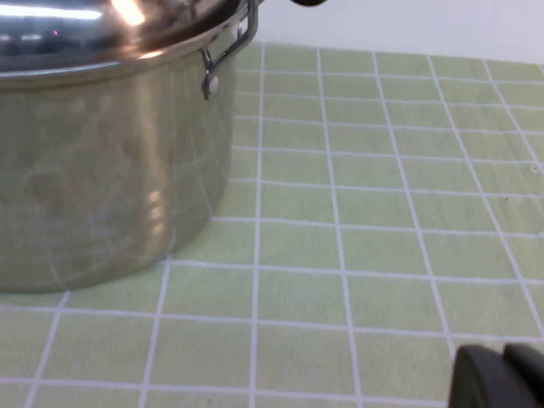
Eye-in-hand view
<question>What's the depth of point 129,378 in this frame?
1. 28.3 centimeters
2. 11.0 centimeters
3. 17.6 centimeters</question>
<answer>1</answer>
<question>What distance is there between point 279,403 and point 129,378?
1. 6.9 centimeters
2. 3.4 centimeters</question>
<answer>1</answer>
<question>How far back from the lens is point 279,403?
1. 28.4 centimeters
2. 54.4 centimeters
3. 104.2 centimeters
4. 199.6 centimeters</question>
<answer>1</answer>
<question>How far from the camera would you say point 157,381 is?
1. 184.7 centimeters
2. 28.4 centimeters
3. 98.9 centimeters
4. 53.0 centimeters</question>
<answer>2</answer>
